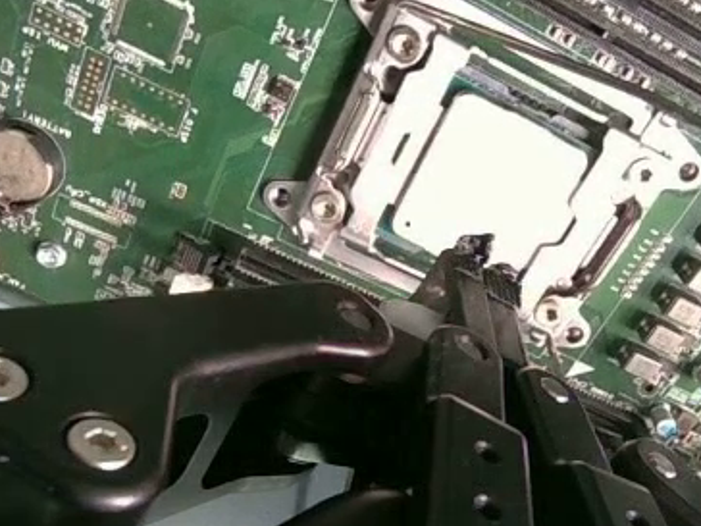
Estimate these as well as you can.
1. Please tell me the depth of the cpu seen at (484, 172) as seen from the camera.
Around 19.7 centimetres.
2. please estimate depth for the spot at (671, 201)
Its depth is about 20.3 centimetres.
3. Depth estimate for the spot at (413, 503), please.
Roughly 8.3 centimetres.
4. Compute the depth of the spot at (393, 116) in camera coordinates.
19.4 centimetres or so.
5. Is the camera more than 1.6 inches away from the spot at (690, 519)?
yep
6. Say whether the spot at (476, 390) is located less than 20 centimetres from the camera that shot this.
yep
